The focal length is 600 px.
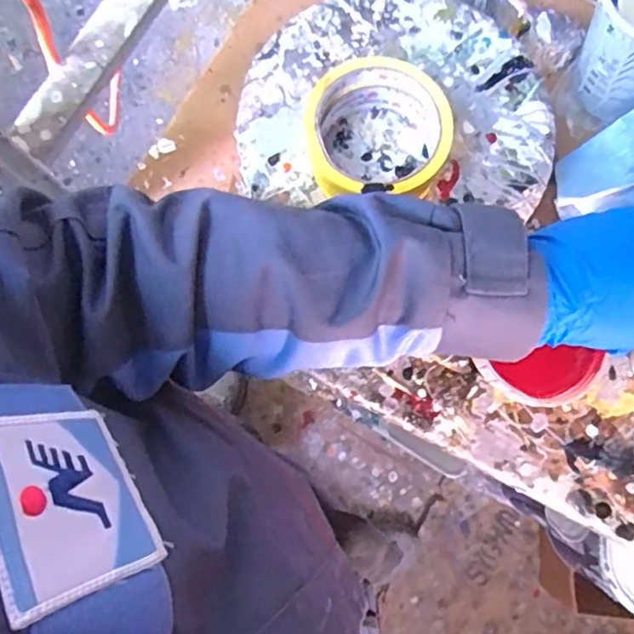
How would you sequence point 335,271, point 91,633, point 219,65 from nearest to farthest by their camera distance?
point 91,633, point 335,271, point 219,65

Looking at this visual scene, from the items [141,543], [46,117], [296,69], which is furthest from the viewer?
[296,69]

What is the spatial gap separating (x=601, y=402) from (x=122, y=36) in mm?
425

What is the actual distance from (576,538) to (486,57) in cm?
63.2

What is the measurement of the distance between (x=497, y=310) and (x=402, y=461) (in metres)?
1.04

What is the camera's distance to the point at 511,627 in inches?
49.59

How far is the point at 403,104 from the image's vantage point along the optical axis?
0.40 metres

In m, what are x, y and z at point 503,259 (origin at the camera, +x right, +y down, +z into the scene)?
(0.090, -0.028, 0.287)

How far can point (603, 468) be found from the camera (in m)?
0.44

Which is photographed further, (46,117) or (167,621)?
(46,117)

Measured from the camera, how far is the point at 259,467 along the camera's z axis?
1.043 feet

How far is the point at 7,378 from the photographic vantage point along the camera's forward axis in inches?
8.77

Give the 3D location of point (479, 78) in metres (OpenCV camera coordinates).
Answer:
(0.117, -0.172, 0.413)

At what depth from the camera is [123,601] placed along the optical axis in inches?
8.34

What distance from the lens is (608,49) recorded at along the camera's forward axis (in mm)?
408

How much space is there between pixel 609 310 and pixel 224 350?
189mm

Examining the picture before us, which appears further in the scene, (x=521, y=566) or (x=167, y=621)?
(x=521, y=566)

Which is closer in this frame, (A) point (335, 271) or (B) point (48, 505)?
(B) point (48, 505)

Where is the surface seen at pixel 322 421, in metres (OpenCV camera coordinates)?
(0.014, 0.216, 1.301)

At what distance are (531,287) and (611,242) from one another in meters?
0.06

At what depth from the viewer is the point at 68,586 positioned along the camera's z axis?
196mm

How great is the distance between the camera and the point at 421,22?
420 millimetres

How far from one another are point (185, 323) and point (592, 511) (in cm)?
34.0
